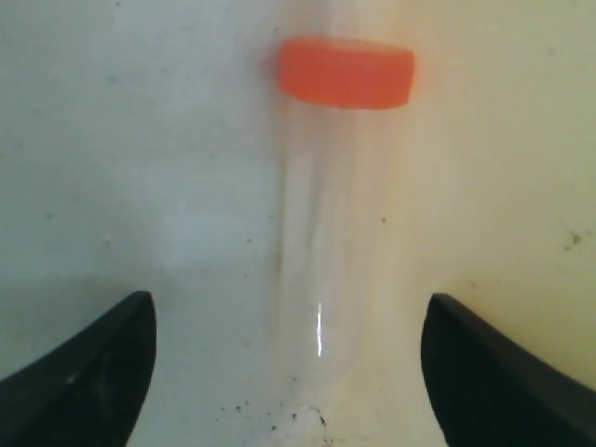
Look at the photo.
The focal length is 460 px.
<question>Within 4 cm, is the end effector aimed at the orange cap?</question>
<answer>No</answer>
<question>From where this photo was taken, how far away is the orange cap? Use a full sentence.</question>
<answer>As far as I can tell, the orange cap is 11.0 cm from the camera.</answer>
